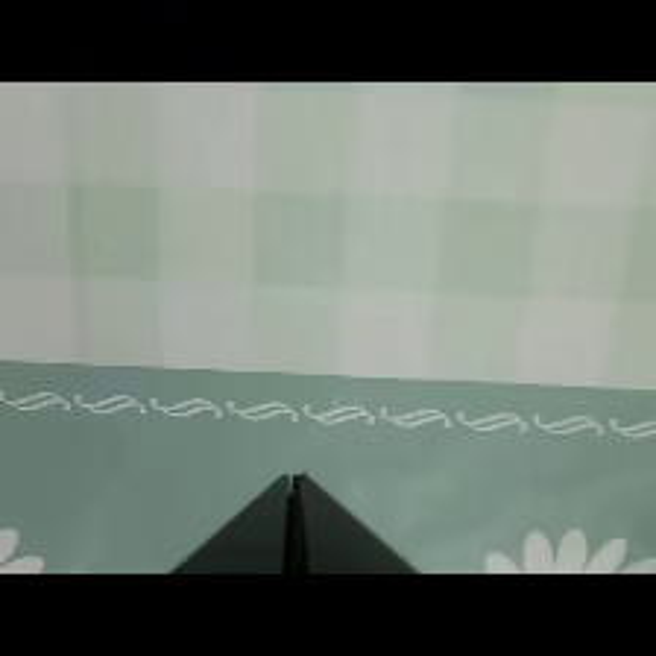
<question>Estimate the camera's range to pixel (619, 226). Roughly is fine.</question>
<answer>It's 30 cm away.</answer>
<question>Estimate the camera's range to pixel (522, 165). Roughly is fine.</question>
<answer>It's 29 cm away.</answer>
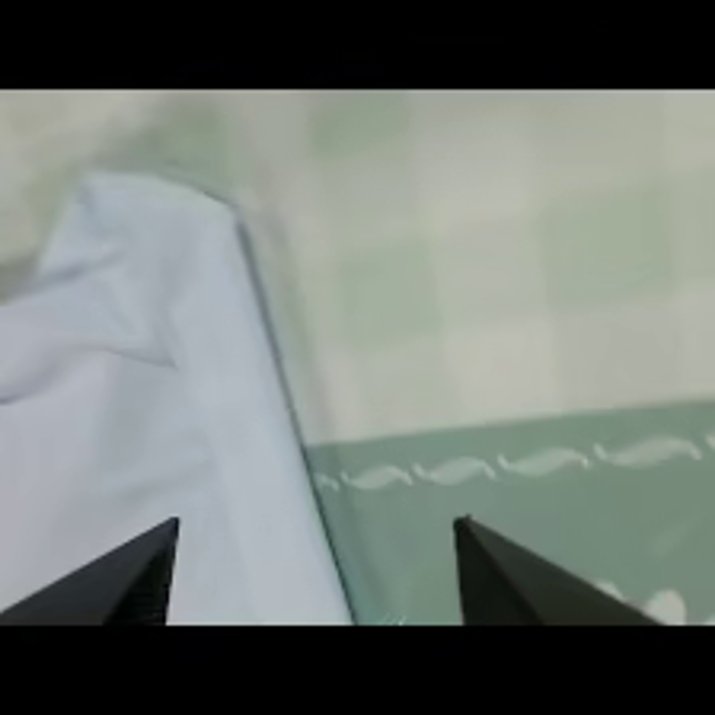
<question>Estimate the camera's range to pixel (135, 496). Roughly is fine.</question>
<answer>It's 40 cm away.</answer>
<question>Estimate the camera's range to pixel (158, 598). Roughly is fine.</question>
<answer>It's 18 cm away.</answer>
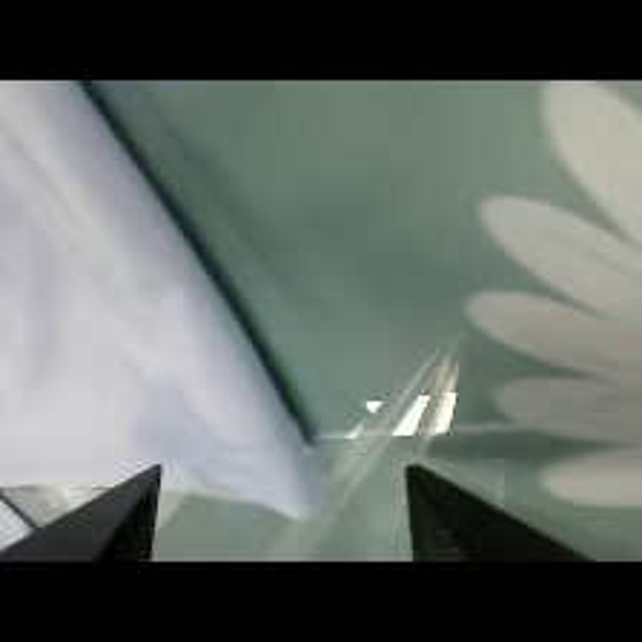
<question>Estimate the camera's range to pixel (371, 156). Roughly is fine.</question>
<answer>It's 14 cm away.</answer>
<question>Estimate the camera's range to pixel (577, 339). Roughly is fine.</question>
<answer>It's 14 cm away.</answer>
